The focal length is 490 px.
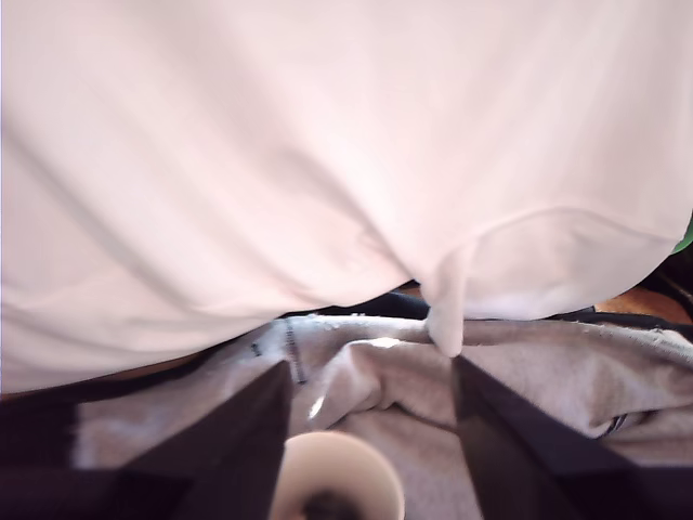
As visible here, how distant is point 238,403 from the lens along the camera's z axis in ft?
0.346

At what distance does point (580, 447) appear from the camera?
0.084 metres

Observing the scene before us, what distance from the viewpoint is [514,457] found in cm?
8.9

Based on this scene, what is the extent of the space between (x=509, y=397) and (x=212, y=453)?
6.2cm

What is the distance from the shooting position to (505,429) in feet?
0.303

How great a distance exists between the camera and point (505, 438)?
0.092 meters

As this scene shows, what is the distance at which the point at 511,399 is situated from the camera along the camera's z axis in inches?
4.12

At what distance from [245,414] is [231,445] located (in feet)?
0.038

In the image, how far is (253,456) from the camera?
10.1 centimetres

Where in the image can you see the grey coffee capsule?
(323, 505)

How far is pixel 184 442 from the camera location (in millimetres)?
89

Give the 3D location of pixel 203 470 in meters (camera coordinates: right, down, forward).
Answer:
(-0.024, 0.034, 0.080)

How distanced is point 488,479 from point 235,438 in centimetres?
5.3

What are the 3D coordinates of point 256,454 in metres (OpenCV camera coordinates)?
(-0.019, 0.041, 0.102)
